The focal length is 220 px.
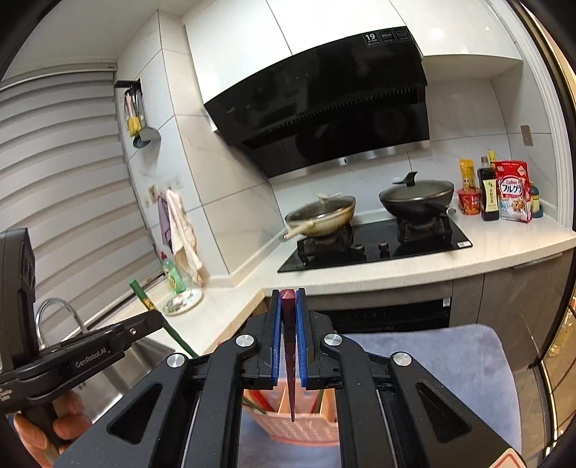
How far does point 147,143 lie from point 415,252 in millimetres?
1129

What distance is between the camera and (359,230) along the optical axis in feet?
3.418

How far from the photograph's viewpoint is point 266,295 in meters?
0.826

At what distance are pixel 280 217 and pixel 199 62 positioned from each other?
1008 mm

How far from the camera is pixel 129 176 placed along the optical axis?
36.36 inches

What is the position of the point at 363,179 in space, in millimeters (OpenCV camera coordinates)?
(383, -326, 1087)

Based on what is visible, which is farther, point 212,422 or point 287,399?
point 287,399

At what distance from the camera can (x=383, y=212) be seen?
3.564ft

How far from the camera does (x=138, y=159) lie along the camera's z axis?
864 mm

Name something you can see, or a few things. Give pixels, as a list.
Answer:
- red cereal bag [513, 191]
- soy sauce bottle [488, 196]

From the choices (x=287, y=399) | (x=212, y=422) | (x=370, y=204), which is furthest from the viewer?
(x=370, y=204)

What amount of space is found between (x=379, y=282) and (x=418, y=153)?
73.4cm

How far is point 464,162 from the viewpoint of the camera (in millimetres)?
800

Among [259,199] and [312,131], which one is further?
[259,199]

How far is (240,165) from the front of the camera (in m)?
1.051

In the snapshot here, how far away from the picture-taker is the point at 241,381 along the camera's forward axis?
0.065 m

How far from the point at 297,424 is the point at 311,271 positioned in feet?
1.973

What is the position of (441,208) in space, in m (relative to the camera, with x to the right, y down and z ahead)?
(0.545, -0.120, 0.657)
